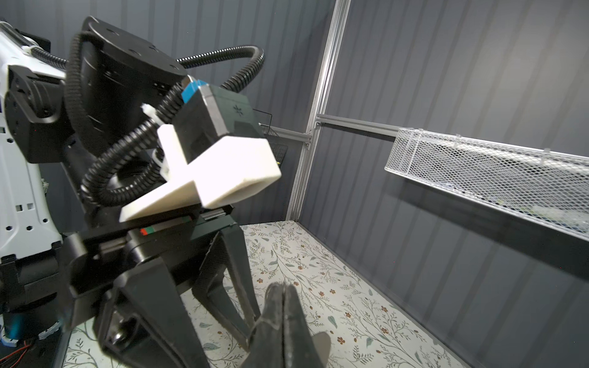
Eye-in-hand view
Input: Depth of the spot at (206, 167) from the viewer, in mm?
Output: ~85 millimetres
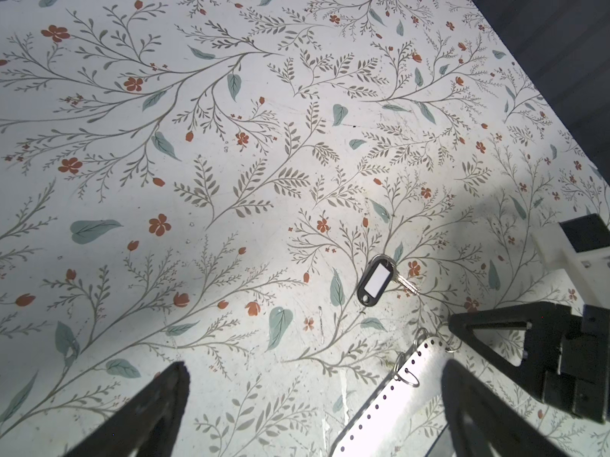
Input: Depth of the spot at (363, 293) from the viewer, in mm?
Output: ~243 millimetres
